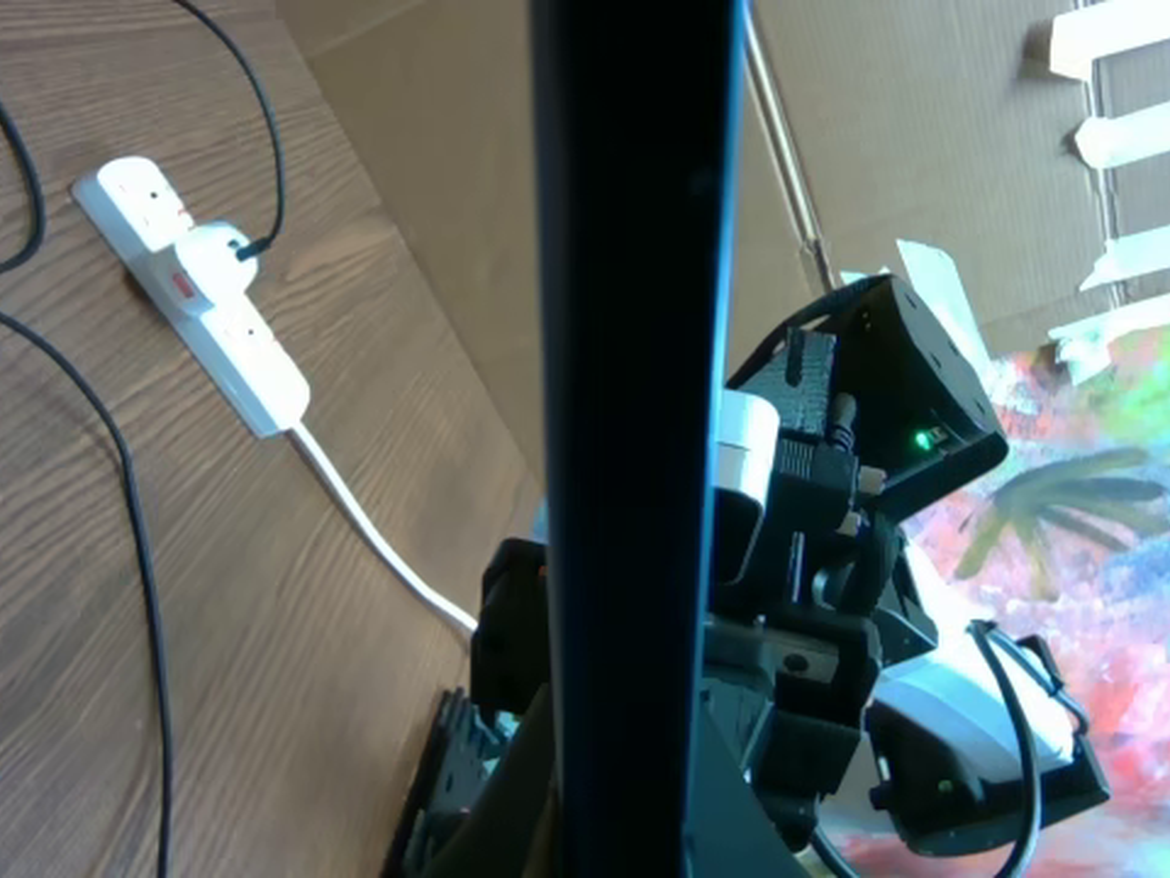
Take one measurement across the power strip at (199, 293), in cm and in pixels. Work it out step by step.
Physical size: about 6.5 cm
Endpoints: (168, 318), (246, 259)
Size in the image = sqrt((246 - 168)^2 + (318 - 259)^2) = 98 px
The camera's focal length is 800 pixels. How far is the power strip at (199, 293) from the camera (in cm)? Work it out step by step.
Depth = focal length * physical size / size in the image = 800 * 6.5 / 98 = 53.1 cm
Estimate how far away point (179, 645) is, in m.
0.47
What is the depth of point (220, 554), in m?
0.52
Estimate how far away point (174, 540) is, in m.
0.49
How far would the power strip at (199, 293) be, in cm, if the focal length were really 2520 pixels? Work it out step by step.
Depth = focal length * physical size / size in the image = 2520 * 6.5 / 98 = 167.1 cm
